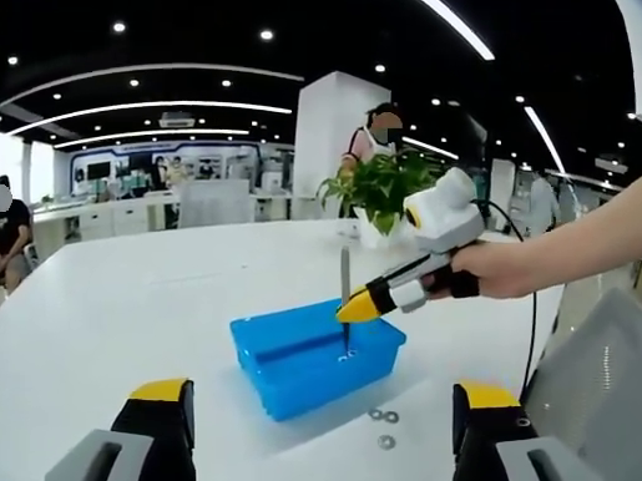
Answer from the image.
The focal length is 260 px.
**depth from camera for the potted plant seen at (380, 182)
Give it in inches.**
29.1 inches

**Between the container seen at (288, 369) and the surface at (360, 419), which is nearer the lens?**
the surface at (360, 419)

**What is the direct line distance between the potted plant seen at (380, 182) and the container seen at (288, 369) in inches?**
23.6 inches

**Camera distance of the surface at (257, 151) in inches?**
181.9 inches

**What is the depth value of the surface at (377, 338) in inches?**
12.0 inches

